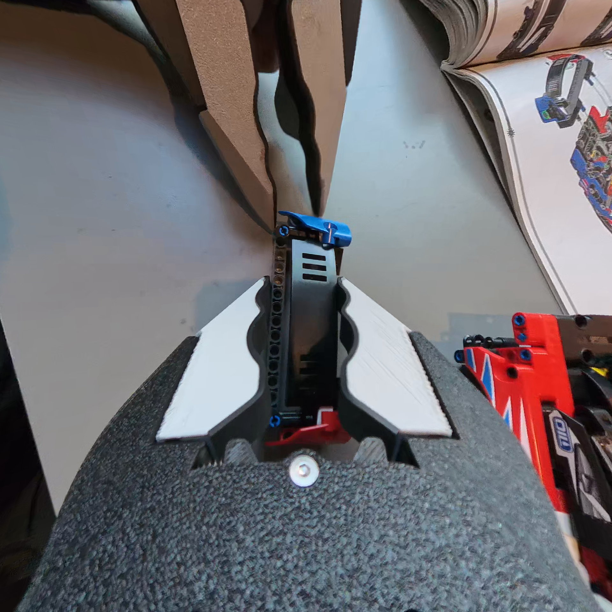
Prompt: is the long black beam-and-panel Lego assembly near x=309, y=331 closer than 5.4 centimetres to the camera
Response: No

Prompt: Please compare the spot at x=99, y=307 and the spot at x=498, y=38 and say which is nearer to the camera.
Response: The spot at x=99, y=307

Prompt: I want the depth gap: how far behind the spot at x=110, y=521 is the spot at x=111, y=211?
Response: About 10.6 centimetres

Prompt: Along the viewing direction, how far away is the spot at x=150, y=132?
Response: About 16.8 centimetres

